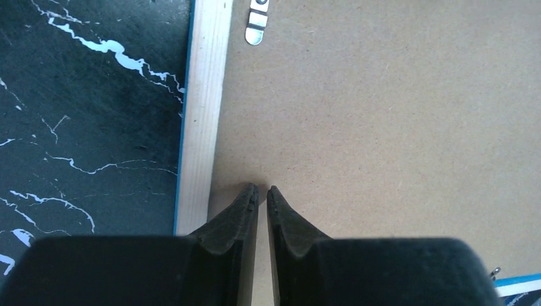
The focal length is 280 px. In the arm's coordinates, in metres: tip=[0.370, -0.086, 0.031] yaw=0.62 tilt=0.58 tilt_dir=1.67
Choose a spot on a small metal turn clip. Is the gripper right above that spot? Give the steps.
Small metal turn clip: at (258, 17)
Going straight down, the gripper lands at: (259, 185)
Offset right in the picture: about 0.000 m
Offset up in the picture: about 0.083 m
Picture right, in the arm's axes = (cos(yaw), sin(yaw)) = (cos(0.62), sin(0.62)) = (0.814, 0.581)
Picture up, in the arm's axes = (-sin(yaw), cos(yaw)) = (-0.581, 0.814)
Move = offset right * picture right + offset up * picture up = 0.000 * (0.814, 0.581) + 0.083 * (-0.581, 0.814) = (-0.048, 0.068) m
Goal = tip + move = (0.370, -0.086) + (-0.048, 0.068) = (0.322, -0.018) m
Length of the move = sqrt((-0.048)^2 + 0.068^2) = 0.083 m
Lined up (within 0.02 m)? 0.083 >= 0.02, so no
